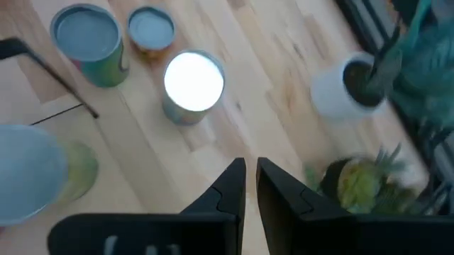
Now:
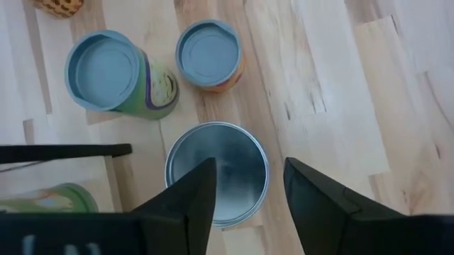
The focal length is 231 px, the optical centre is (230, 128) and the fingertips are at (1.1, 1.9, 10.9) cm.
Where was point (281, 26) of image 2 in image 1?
[193, 14]
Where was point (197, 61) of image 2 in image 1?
[143, 32]
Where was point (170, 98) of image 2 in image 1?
[127, 66]
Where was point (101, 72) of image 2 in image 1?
[82, 33]
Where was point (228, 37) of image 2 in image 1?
[164, 19]
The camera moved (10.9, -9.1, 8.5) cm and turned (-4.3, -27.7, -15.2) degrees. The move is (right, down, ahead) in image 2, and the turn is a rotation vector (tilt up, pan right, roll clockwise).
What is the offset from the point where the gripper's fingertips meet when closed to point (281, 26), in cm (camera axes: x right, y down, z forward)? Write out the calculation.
In image 1: (193, 14)
Lens distortion: small
With the camera's turn undone = (193, 14) rotated by (4.3, 27.7, 15.2) degrees = (346, -9)
Disparity in x = 346 - 281 = 65 px
Pixels from centre = 346 - 230 = 116 px
Depth = (focal length * move right - pixels from centre * move ahead) / disparity = (231 * 10.9 - 116 * 8.5) / 65 = (2517.9 - 986) / 65 = 1531.9 / 65 = 23.6 cm
Right of the camera ≈ 5.3 cm
Down from the camera ≈ -10.5 cm
Offset = (right, down, depth) - fingertips = (5.3, -10.5, 23.6) - (1.1, 1.9, 10.9) = (4.2, -12.4, 12.7) cm
Between the fingers? no
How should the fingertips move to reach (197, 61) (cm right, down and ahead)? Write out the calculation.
In image 1: (143, 32)
Lens distortion: small
With the camera's turn undone = (143, 32) rotated by (4.3, 27.7, 15.2) degrees = (287, 10)
Disparity in x = 287 - 197 = 90 px
Pixels from centre = 287 - 230 = 57 px
Depth = (focal length * move right - pixels from centre * move ahead) / disparity = (231 * 10.9 - 57 * 8.5) / 90 = (2517.9 - 484.5) / 90 = 2033.4 / 90 = 22.6 cm
Right of the camera = (x - centre x) * depth / focal length = (197 - 230) * 22.6 / 231 = -3.2 cm
Down from the camera = (y - centre y) * depth / focal length = (61 - 128) * 22.6 / 231 = -6.6 cm
Offset = (right, down, depth) - fingertips = (-3.2, -6.6, 22.6) - (1.1, 1.9, 10.9) = (-4.3, -8.5, 11.7) cm
Between the fingers? no
